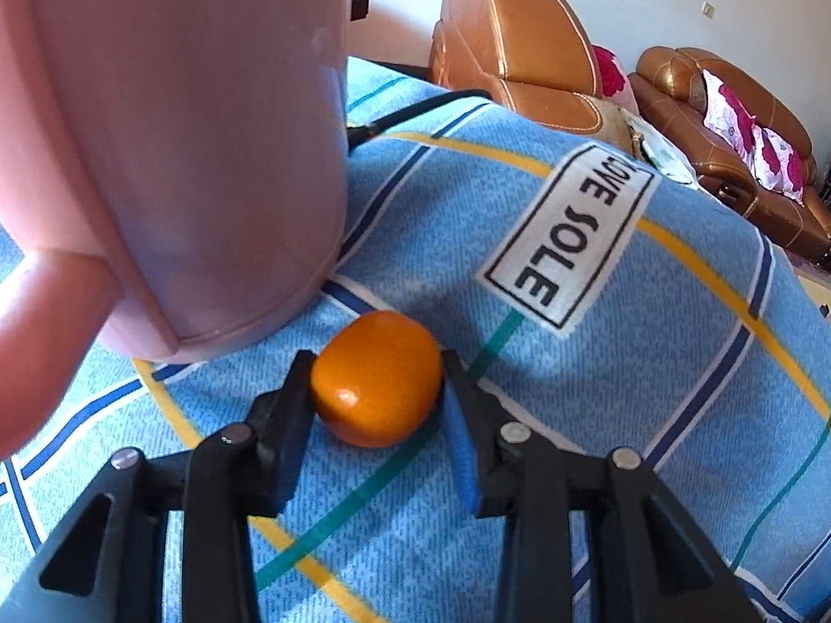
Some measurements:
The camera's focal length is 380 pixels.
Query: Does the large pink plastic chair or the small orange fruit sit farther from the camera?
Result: small orange fruit
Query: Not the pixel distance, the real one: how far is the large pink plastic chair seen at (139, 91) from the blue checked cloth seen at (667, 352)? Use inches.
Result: 5.7
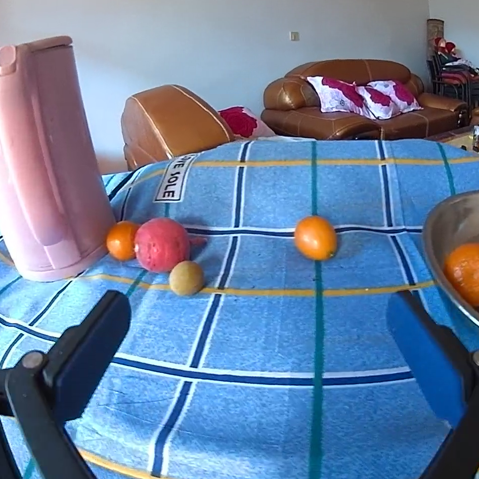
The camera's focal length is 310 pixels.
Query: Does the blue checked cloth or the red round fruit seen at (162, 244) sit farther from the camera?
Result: red round fruit
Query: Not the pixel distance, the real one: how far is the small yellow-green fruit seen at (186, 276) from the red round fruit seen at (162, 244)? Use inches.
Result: 1.5
